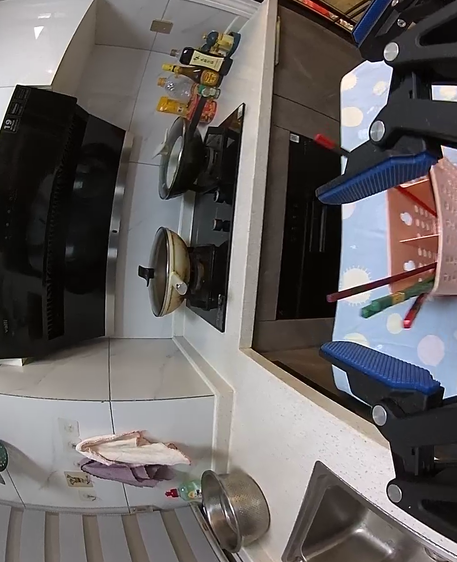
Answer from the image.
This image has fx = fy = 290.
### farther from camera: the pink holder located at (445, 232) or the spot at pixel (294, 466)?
The spot at pixel (294, 466).

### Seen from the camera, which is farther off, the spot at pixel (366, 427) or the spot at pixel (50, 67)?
The spot at pixel (50, 67).

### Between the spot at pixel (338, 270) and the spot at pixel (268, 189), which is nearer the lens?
The spot at pixel (268, 189).

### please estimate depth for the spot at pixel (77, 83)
97 centimetres.

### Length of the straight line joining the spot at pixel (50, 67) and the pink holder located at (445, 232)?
114 centimetres.

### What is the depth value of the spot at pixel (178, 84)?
110 centimetres.

